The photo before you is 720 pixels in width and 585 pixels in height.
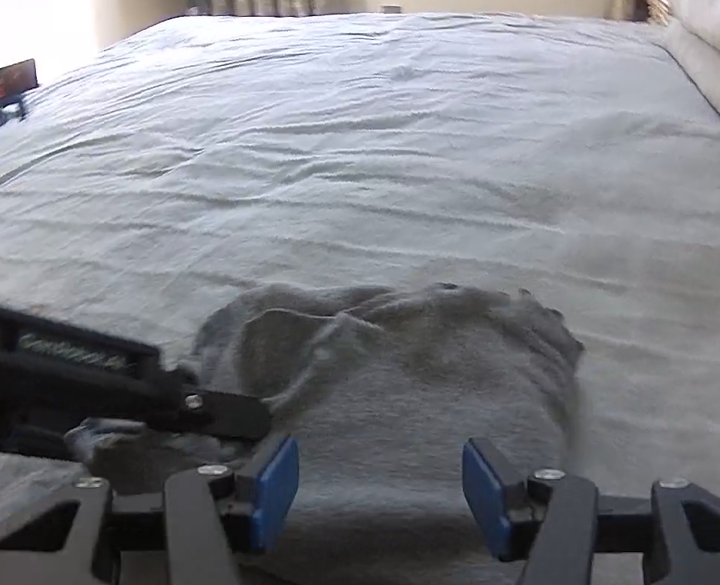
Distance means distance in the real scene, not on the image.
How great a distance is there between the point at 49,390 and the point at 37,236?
1.322ft

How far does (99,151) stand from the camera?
2.167 ft

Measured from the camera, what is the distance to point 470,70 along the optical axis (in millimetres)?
797

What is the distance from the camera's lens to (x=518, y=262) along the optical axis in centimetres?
36.2

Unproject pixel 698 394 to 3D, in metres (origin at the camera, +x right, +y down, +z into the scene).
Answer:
(0.171, 0.051, 0.249)

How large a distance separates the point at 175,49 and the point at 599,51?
1.02 meters

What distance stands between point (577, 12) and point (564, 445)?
2.36 m

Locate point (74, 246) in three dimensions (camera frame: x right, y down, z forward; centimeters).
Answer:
(-24.6, -4.1, 44.7)

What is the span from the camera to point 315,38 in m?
1.17

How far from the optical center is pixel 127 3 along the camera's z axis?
2186 millimetres

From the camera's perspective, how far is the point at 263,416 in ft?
0.68

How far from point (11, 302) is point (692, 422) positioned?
455mm

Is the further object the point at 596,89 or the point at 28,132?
the point at 28,132

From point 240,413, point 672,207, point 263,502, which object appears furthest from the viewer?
point 672,207

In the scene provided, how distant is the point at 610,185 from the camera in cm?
44.0

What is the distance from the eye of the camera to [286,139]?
0.60m

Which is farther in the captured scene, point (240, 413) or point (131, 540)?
point (240, 413)

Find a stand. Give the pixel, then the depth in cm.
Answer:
(10, 110), 101.0 cm
